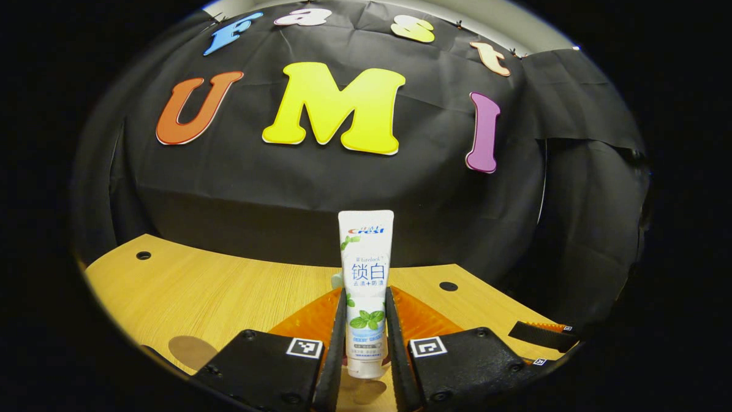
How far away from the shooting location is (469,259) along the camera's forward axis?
52.0cm

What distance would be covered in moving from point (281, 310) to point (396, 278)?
268mm

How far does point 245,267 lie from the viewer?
1.233ft

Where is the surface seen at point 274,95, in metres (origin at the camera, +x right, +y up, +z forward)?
(-0.229, 0.314, 0.379)

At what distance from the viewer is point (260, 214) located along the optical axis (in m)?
0.409

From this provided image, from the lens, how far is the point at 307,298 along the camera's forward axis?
32.0cm

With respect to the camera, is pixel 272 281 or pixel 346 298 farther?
pixel 272 281

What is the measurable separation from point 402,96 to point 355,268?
0.524 metres

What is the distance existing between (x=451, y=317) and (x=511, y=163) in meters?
0.553

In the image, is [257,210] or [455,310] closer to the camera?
[455,310]

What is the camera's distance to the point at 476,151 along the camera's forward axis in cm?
49.8

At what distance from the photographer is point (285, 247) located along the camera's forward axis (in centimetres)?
43.9

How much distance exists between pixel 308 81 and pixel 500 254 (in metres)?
0.817

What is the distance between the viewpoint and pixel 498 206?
506mm

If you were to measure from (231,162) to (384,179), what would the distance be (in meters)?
0.382

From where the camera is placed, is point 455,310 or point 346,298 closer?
point 346,298

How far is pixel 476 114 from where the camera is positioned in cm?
49.0

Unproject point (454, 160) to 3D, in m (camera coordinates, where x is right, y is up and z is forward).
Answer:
(0.248, 0.147, 0.498)

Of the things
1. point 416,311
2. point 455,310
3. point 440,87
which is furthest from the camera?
point 440,87

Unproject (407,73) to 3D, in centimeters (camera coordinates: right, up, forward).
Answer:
(12.4, 45.3, 45.1)

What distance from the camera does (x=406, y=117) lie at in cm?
47.2

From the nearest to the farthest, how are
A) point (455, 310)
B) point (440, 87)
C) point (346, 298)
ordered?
1. point (346, 298)
2. point (455, 310)
3. point (440, 87)

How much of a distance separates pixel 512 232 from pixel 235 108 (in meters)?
0.914
